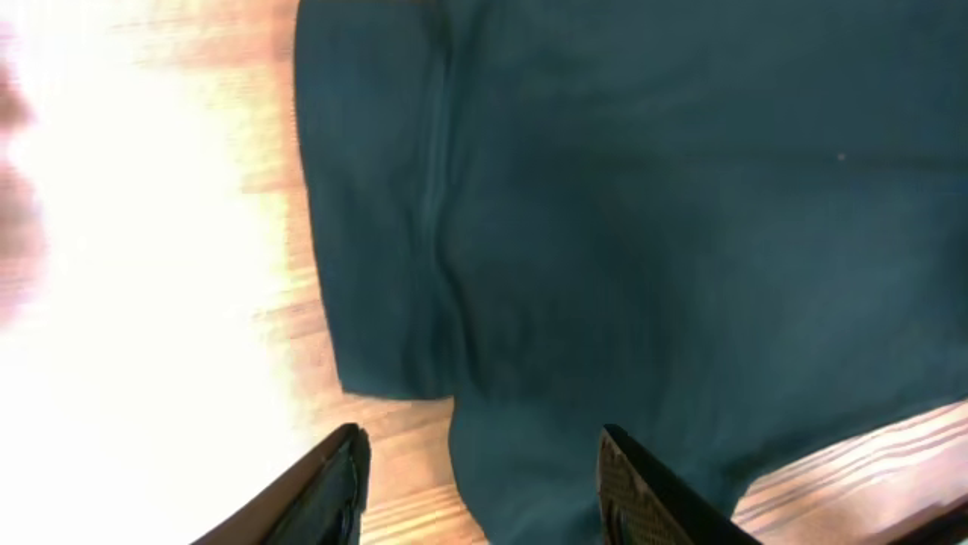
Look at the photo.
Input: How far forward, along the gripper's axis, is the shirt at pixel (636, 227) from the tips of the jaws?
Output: 192 millimeters
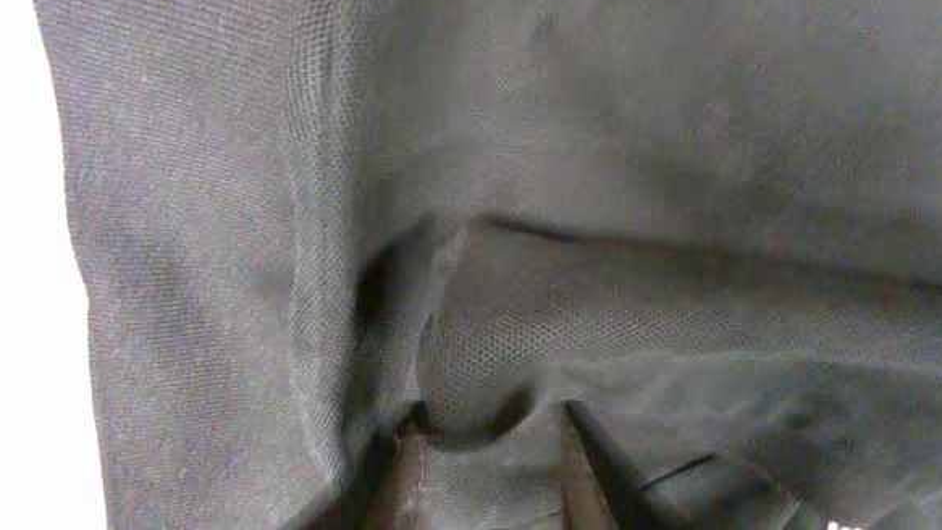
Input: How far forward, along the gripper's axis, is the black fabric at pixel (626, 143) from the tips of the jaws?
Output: 46 millimeters
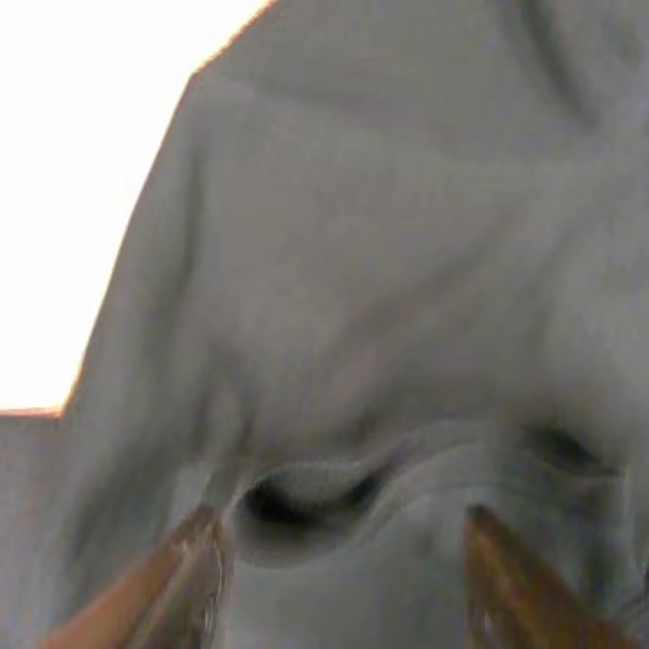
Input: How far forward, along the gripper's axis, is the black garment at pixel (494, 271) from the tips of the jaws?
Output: 125 millimeters
